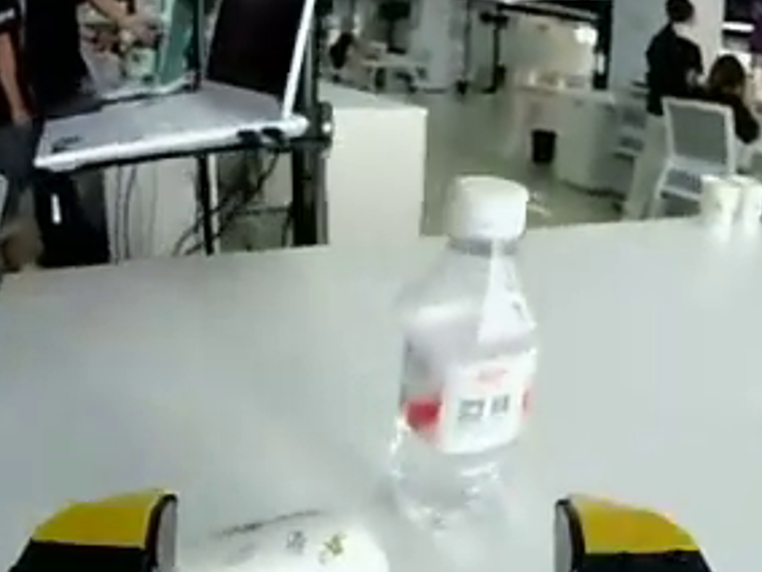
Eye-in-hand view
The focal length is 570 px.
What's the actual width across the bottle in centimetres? 5.7 cm
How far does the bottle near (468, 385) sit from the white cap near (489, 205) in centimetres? 7.3 cm
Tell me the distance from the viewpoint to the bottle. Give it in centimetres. 22.5 cm
